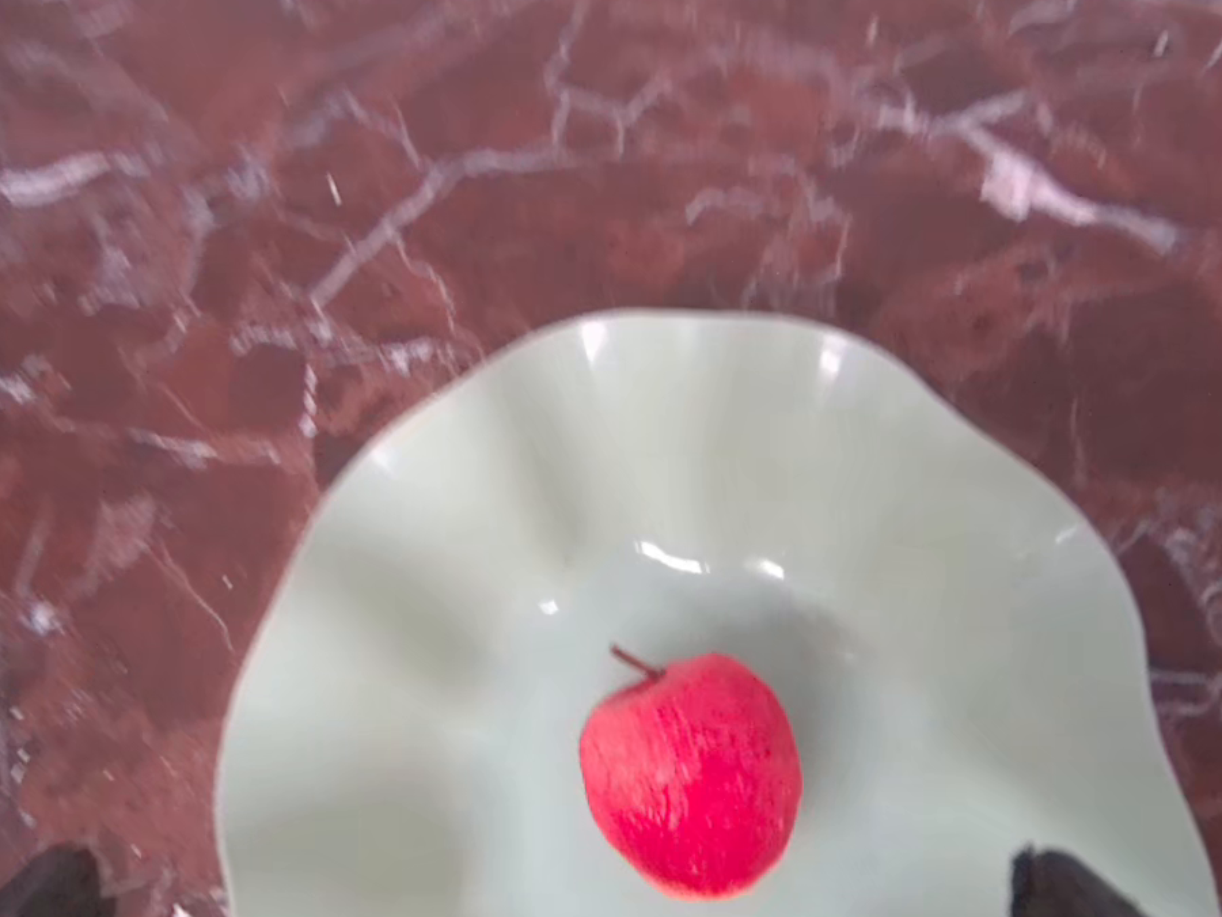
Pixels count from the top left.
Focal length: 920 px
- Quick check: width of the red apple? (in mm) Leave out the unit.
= 54
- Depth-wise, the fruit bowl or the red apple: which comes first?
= red apple
